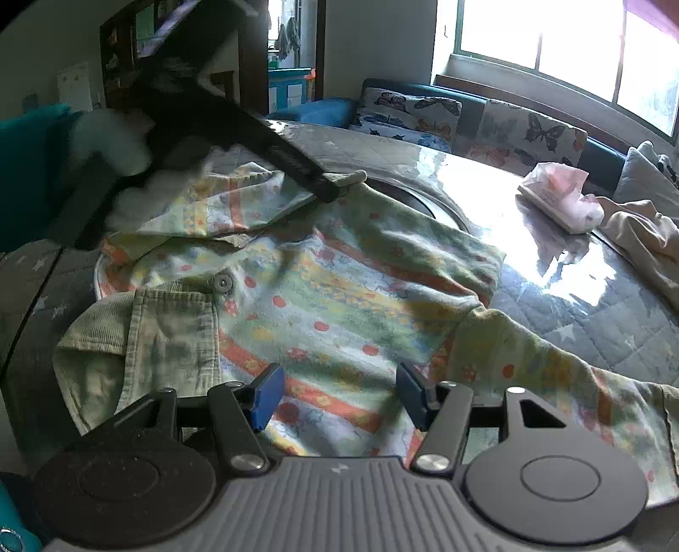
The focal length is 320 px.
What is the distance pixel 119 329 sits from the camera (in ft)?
0.538

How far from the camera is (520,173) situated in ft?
4.484

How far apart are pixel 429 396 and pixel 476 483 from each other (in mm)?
48

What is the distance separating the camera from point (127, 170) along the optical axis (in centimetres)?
14.1

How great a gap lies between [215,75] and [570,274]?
2.958 metres

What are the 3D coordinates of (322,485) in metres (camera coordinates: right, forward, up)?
(-0.003, 0.049, -0.034)

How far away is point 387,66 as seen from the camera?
5.337 ft

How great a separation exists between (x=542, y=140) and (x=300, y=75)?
2822mm

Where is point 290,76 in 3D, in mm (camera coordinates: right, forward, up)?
(-549, 2828, 2376)

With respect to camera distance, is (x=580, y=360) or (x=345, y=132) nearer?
(x=580, y=360)

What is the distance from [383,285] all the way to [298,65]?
4315 mm

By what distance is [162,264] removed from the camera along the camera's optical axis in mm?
234

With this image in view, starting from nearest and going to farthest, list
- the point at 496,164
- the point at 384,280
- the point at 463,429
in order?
the point at 463,429, the point at 384,280, the point at 496,164

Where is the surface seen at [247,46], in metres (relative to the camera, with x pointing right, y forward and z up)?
(-0.775, 1.957, 2.069)

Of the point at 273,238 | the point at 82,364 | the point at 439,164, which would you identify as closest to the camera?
the point at 82,364

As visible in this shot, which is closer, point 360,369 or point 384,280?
point 360,369

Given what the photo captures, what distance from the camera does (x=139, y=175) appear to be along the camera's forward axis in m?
0.154

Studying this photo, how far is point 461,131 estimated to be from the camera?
1.526 m

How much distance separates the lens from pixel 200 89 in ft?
0.429

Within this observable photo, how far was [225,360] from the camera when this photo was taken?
0.169 meters

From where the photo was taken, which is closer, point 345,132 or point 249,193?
point 249,193

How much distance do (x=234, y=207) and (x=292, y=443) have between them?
9.42 inches

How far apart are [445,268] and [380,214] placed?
8.3 centimetres
